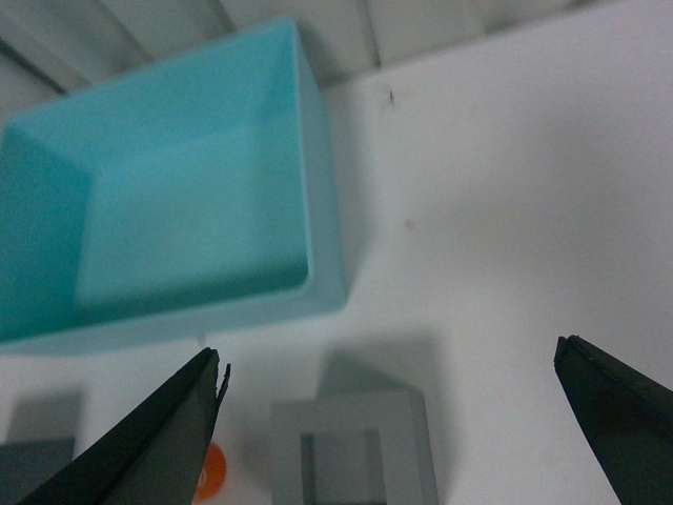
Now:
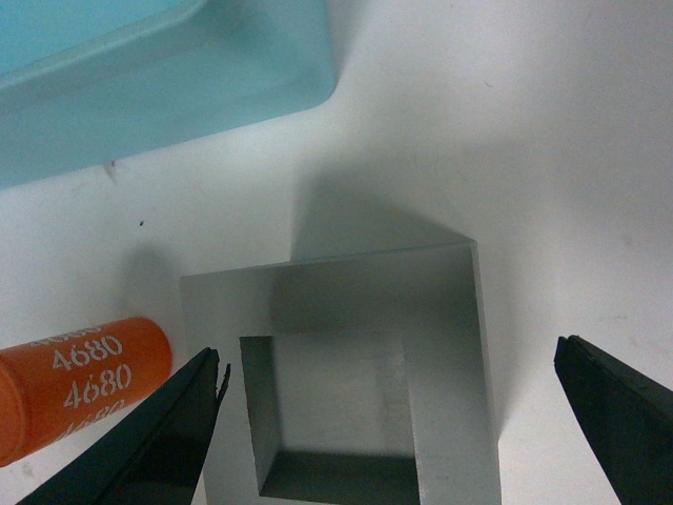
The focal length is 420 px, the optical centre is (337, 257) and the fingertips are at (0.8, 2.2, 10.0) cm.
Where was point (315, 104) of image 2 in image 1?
[334, 311]
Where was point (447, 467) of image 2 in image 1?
[403, 499]
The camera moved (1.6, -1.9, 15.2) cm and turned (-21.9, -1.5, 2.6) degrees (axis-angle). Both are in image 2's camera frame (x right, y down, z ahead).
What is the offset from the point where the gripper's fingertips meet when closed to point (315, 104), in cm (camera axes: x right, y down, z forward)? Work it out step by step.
Match in image 1: (334, 311)
Lens distortion: small
Without the rotation = (334, 311) rotated by (21.9, 1.5, -2.6) degrees = (344, 148)
Disparity in y = 148 - 104 = 44 px
Pixels from centre = 148 - 257 = -109 px
Depth = (focal length × move down - pixels from centre × move ahead) / disparity = (420 × (-1.9) - (-109) × 15.2) / 44 = (-798 - (-1656.8)) / 44 = 858.8 / 44 = 19.5 cm
Right of the camera = (x - centre x) × depth / focal length = (315 - 337) × 19.5 / 420 = -1.0 cm
Down from the camera = (y - centre y) × depth / focal length = (104 - 257) × 19.5 / 420 = -7.1 cm
Offset = (right, down, depth) - fingertips = (-1.0, -7.1, 19.5) - (0.8, 2.2, 10.0) = (-1.8, -9.3, 9.5) cm
Would the fingertips close on that exact spot? no
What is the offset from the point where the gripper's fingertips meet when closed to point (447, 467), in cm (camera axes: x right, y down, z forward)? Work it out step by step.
Match in image 1: (403, 499)
Lens distortion: small
Without the rotation = (403, 499) rotated by (21.9, 1.5, -2.6) degrees = (412, 314)
Disparity in y = 314 - 467 = -153 px
Pixels from centre = 314 - 257 = 57 px
Depth = (focal length × move down - pixels from centre × move ahead) / disparity = (420 × (-1.9) - 57 × 15.2) / (-153) = (-798 - 866.4) / (-153) = -1664.4 / (-153) = 10.9 cm
Right of the camera = (x - centre x) × depth / focal length = (447 - 337) × 10.9 / 420 = 2.9 cm
Down from the camera = (y - centre y) × depth / focal length = (467 - 257) × 10.9 / 420 = 5.5 cm
Offset = (right, down, depth) - fingertips = (2.9, 5.5, 10.9) - (0.8, 2.2, 10.0) = (2.1, 3.3, 0.9) cm
Would the fingertips close on that exact spot? no
